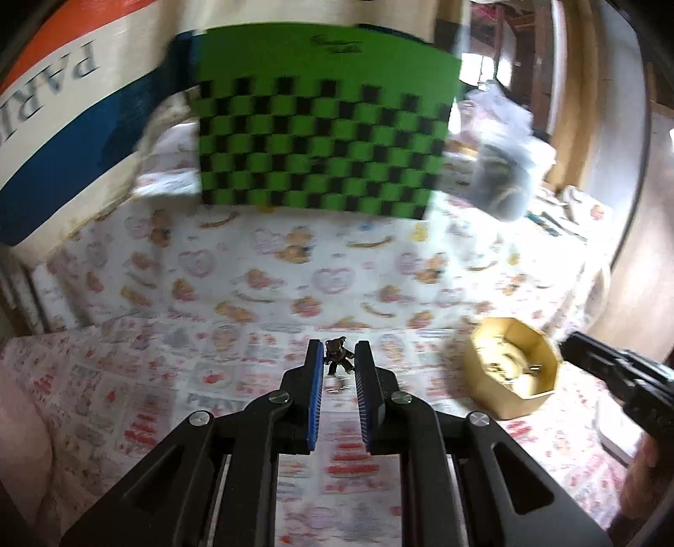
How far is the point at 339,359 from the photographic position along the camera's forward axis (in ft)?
0.43

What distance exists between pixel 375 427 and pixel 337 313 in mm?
205

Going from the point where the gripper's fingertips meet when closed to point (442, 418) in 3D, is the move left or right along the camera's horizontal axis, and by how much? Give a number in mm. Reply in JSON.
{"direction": "right", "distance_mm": 34}

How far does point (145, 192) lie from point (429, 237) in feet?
0.86

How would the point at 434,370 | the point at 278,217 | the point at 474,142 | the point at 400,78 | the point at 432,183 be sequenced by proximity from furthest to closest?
the point at 474,142, the point at 434,370, the point at 278,217, the point at 432,183, the point at 400,78

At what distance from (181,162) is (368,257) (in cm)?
25.0

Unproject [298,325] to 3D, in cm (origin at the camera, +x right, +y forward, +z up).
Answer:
(-3.9, 27.1, -4.7)

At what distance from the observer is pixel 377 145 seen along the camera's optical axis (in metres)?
0.15

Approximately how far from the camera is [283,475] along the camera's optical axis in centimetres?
14.4

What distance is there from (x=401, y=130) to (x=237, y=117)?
4.13 inches

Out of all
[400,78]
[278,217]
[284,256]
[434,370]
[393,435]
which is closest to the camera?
[393,435]

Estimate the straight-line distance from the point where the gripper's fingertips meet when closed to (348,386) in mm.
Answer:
108

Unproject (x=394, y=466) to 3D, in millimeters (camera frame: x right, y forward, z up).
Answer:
(46, 159, -144)

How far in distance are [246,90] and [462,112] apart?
38.4cm

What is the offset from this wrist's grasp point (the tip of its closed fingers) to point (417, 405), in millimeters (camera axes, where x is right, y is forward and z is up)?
(26, -58, -5)

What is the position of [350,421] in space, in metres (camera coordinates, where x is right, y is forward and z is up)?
(0.012, 0.191, -0.116)

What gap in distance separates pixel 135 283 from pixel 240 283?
0.13 m

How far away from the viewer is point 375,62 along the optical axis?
0.11 meters

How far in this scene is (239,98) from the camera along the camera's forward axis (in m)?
0.12

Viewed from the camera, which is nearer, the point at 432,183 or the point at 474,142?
the point at 432,183

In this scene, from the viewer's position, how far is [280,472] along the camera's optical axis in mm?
145

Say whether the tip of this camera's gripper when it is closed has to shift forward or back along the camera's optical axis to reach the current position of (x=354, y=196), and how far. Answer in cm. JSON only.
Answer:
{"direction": "forward", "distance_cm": 4.2}

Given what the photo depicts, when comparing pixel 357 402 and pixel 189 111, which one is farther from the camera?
pixel 357 402

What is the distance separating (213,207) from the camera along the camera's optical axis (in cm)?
18.8

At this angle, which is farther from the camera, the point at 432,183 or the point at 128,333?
the point at 128,333

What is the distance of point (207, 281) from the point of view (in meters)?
0.23

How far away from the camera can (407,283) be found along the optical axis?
251 mm
